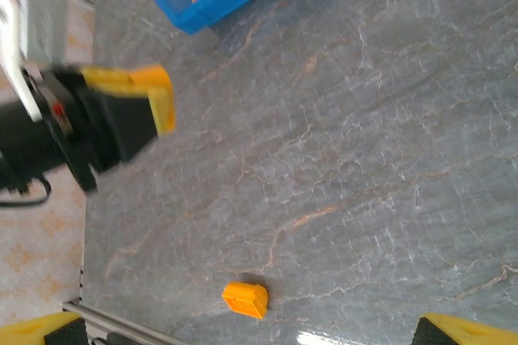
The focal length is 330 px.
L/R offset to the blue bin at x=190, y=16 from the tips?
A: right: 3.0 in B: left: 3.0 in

B: left: 3.0 in

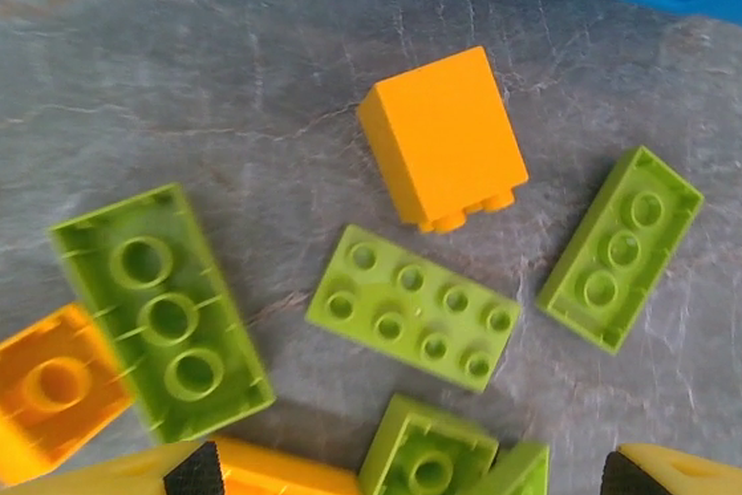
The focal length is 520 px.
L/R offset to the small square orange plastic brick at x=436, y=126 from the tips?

Right: 0.2 in

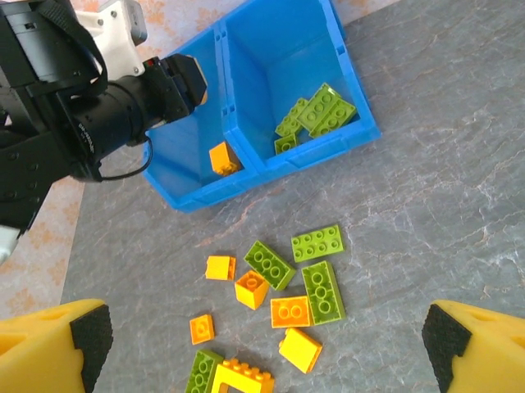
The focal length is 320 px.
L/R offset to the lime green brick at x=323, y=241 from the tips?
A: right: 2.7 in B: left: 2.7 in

A: right: 2.7 in

